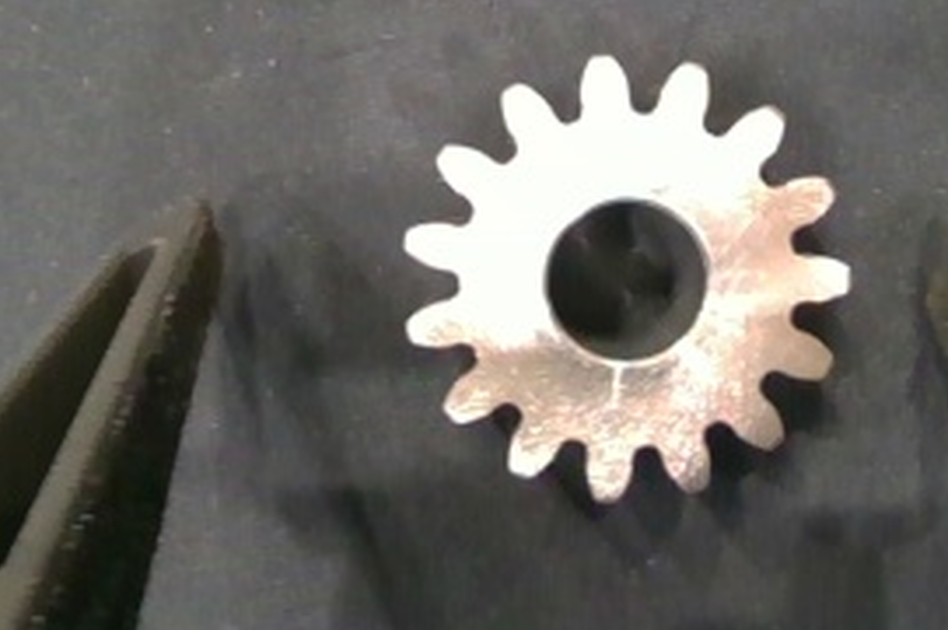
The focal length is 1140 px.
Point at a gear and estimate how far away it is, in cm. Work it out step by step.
Pixel: (599, 397)
Edges: (627, 85), (627, 484)
Size in pixels = 484 - 85 = 399 px
Physical size ≈ 3.9 cm
Distance from the camera = focal length · physical size / size in pixels = 1140 · 3.9 / 399 = 11.1 cm
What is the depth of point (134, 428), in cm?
9.4
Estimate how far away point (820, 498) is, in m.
0.135
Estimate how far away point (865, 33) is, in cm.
13.0
